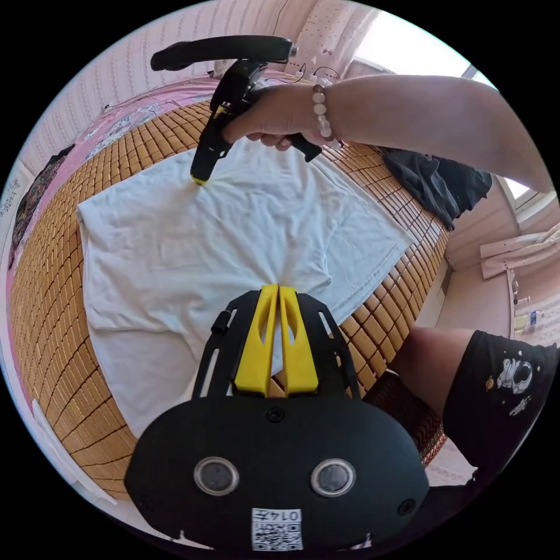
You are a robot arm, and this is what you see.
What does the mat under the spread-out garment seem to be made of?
Bamboo or wood pieces
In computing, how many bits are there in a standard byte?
Eight bits
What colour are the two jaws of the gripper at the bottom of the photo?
The gripper's jaws are yellow.
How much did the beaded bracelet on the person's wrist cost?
I can't tell what the bracelet cost from a photo.
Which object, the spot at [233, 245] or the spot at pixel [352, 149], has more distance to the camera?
spot at pixel [352, 149]
